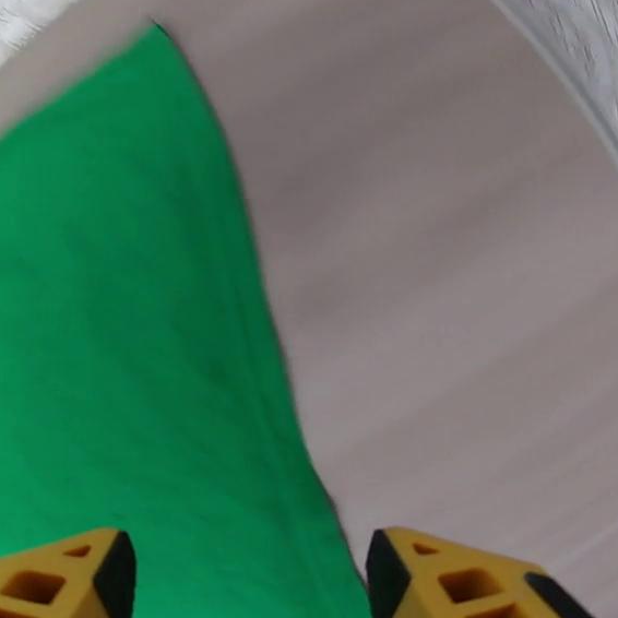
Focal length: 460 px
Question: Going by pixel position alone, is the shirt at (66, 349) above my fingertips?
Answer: Yes.

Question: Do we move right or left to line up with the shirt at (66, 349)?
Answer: Left.

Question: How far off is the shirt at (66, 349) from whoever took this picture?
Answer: 267 mm.

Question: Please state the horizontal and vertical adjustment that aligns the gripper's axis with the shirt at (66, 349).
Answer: Left by 123 mm; down by 51 mm.

